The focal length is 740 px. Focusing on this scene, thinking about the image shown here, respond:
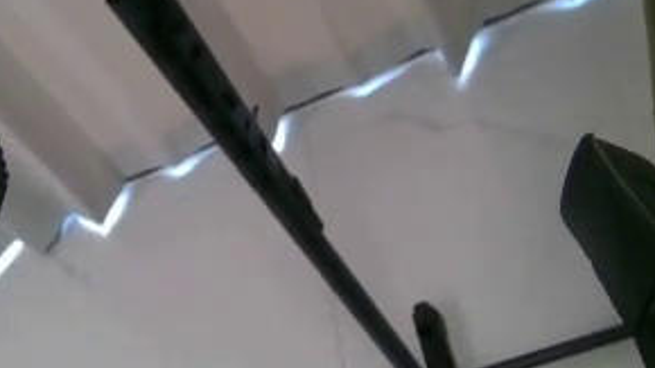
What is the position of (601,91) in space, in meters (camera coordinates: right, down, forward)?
(0.435, -0.149, 1.249)

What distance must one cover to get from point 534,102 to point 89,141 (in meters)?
0.865

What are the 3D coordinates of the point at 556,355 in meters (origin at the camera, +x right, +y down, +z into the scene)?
(0.288, 0.220, 0.986)

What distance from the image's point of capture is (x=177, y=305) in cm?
132.2

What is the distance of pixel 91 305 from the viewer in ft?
4.624

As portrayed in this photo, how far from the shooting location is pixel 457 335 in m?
1.071

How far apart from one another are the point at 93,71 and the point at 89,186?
0.881 ft

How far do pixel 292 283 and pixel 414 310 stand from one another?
0.799 feet

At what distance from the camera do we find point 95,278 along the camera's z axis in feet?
4.778

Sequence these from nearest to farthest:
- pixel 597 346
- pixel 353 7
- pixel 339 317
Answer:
pixel 597 346 < pixel 339 317 < pixel 353 7

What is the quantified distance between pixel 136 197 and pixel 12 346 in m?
0.402

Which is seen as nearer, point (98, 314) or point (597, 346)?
point (597, 346)

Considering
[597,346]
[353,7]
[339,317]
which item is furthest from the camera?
[353,7]

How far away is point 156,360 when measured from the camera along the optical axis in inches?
49.53

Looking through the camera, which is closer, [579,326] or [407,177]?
[579,326]

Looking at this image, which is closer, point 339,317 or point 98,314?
point 339,317

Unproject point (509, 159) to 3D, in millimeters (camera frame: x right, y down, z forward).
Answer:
(288, -40, 1238)

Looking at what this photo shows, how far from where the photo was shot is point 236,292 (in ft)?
4.212

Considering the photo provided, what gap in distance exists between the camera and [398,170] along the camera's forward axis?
4.311ft

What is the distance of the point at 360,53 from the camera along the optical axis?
56.66 inches

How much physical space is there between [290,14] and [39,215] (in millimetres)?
699

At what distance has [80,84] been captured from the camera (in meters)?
1.391

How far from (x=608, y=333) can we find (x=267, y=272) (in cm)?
55.1
